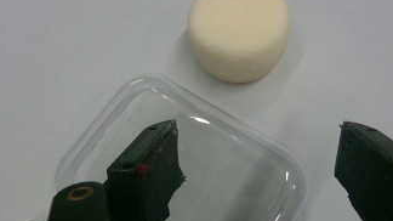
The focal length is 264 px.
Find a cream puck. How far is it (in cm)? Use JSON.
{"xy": [238, 32], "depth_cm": 15.5}
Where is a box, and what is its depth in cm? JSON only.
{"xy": [190, 186], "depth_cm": 16.4}
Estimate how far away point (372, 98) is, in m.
0.176
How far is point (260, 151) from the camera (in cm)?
16.8
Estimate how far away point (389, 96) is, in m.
0.175
